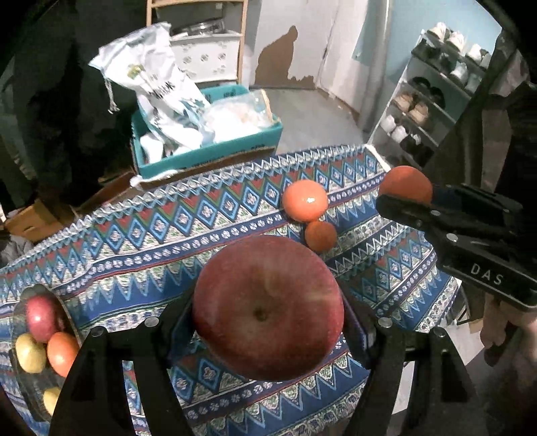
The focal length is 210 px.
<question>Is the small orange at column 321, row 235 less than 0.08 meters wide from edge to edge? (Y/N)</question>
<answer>Y</answer>
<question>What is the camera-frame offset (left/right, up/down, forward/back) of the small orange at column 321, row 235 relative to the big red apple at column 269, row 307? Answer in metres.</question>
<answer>0.072 meters right / 0.017 meters up / 0.199 meters forward</answer>
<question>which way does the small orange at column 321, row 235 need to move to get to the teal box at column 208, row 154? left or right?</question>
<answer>Left</answer>
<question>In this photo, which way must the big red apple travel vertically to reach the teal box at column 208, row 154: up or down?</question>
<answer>Up</answer>
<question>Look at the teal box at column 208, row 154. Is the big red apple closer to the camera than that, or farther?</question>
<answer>Closer</answer>
